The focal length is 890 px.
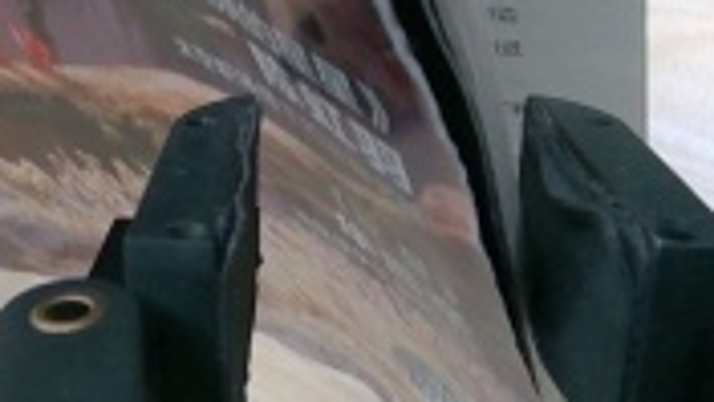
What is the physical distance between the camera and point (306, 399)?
196 mm

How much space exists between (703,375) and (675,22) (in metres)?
0.180

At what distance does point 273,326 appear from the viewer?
0.655ft

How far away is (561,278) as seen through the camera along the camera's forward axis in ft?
0.274

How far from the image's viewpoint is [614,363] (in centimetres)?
7.7

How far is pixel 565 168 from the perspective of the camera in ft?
0.273

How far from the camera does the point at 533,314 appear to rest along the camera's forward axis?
0.297ft

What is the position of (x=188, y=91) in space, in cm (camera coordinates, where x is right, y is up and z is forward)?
(-2.3, 1.5, 11.7)

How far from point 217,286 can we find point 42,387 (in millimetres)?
17

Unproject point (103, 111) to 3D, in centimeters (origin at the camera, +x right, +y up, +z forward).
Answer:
(-4.2, 1.5, 14.2)

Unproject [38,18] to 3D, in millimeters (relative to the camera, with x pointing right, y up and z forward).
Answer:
(-47, 27, 125)

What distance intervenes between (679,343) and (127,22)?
74 mm

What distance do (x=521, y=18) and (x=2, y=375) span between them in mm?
63

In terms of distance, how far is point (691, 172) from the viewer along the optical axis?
0.675 ft

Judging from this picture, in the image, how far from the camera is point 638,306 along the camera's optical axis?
0.072 m

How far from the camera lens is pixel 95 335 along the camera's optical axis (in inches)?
2.46
